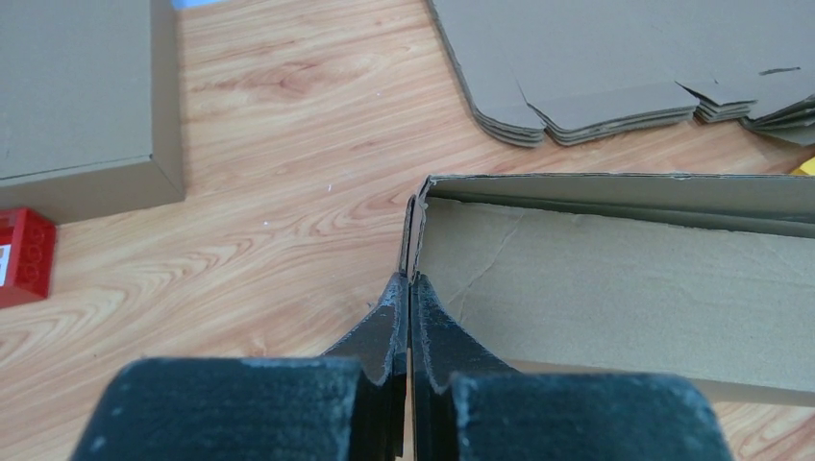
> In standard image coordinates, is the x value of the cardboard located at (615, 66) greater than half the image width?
Yes.
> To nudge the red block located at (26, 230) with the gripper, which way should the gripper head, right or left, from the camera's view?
Left.
